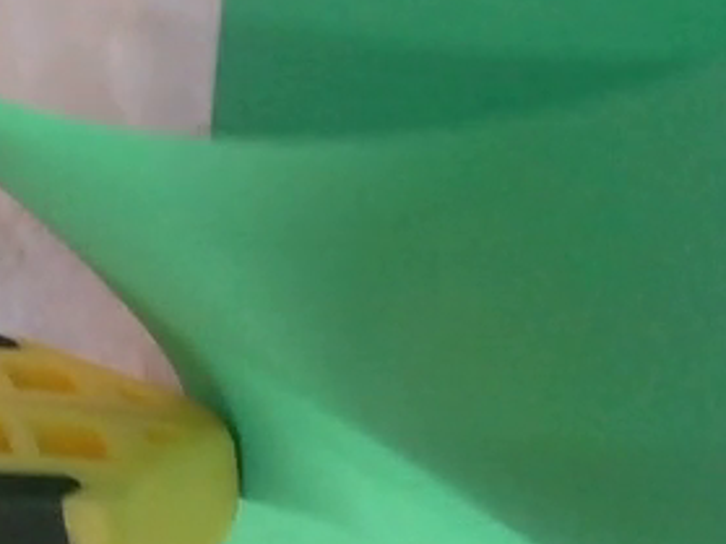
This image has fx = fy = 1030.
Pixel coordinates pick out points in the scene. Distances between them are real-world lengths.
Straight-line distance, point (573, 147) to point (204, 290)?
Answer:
0.058 metres
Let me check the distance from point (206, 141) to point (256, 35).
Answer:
0.016 metres
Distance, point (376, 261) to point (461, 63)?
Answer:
0.026 metres
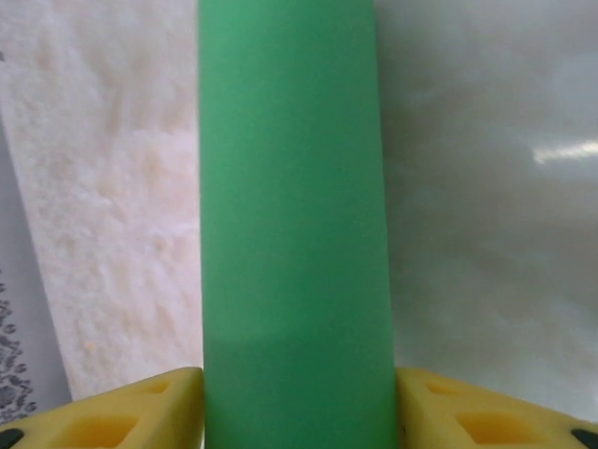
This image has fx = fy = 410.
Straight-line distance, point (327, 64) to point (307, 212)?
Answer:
0.029 metres
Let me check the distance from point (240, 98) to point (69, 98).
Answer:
0.314 metres
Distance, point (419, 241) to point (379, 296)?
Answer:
0.061 metres
